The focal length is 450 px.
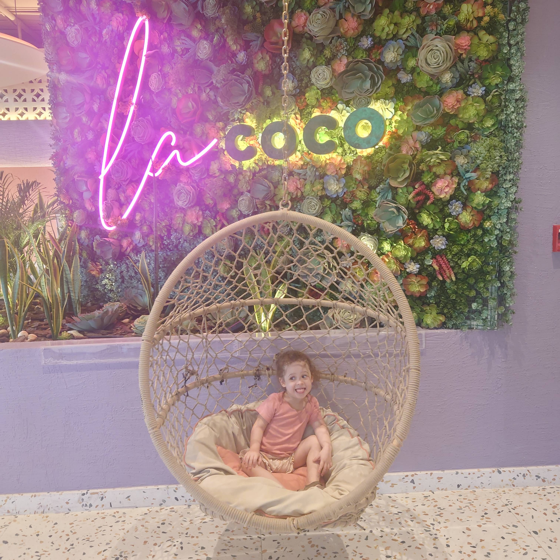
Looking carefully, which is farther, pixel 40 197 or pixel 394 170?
pixel 40 197

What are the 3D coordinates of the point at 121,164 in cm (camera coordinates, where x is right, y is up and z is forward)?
(-86, 63, 247)

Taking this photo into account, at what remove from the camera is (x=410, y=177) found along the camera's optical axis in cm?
223

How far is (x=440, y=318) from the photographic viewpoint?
227cm

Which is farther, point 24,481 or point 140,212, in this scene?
point 140,212

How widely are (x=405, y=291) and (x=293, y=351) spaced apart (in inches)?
27.9

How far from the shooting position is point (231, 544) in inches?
74.0

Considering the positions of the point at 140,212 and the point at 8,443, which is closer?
the point at 8,443

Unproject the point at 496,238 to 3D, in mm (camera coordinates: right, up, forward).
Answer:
(1041, 201, 2188)

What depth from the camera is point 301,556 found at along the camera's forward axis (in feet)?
5.94

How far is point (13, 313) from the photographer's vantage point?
2.29 m

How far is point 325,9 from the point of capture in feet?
7.14

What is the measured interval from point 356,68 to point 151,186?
1.23 metres

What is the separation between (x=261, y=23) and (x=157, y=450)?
2059mm

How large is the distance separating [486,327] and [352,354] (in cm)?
68

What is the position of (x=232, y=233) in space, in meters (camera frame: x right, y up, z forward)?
(-0.17, 0.17, 1.64)

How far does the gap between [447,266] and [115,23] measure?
215 centimetres

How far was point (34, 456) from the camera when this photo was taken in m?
2.13

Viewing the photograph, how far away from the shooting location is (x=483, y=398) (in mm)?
2260

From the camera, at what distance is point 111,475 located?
2.16 metres

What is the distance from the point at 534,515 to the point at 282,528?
1351mm
